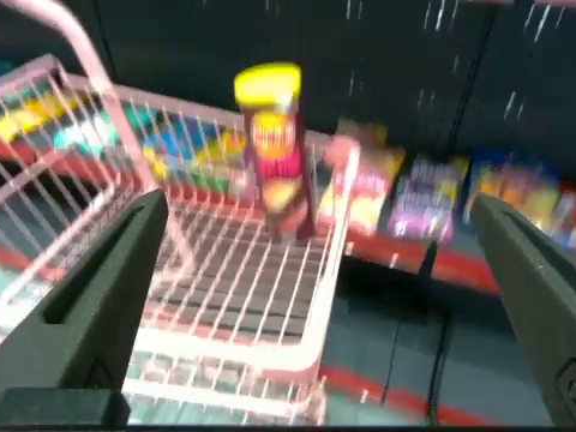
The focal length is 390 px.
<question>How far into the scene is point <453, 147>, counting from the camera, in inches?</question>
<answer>32.8in</answer>
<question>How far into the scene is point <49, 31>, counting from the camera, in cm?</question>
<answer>105.8cm</answer>
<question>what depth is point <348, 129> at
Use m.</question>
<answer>0.894m</answer>
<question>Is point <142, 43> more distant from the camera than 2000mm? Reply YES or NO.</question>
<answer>NO</answer>
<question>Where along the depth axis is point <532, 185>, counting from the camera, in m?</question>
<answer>0.729m</answer>
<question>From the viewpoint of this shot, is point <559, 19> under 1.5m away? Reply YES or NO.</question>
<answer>YES</answer>
